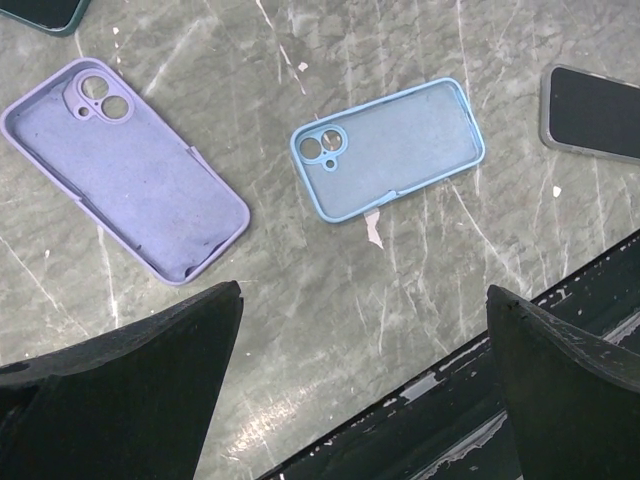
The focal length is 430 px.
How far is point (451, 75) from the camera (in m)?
0.367
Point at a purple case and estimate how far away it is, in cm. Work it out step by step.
Position in the image: (140, 180)
Edge pixels: (39, 85), (218, 255)
Span in the image = √((218 − 39)² + (255 − 85)²) = 247 px
True span ≈ 15.3 cm
Depth = focal length × true span ÷ span in the image = 430 × 15.3 ÷ 247 = 26.6 cm
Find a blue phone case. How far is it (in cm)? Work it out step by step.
Position in the image: (378, 150)
Edge pixels: (369, 103), (407, 193)
Span in the image = √((407 − 369)² + (193 − 103)²) = 98 px
True span ≈ 7.7 cm
Depth = focal length × true span ÷ span in the image = 430 × 7.7 ÷ 98 = 33.8 cm
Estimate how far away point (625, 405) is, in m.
0.065
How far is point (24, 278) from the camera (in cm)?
27.0
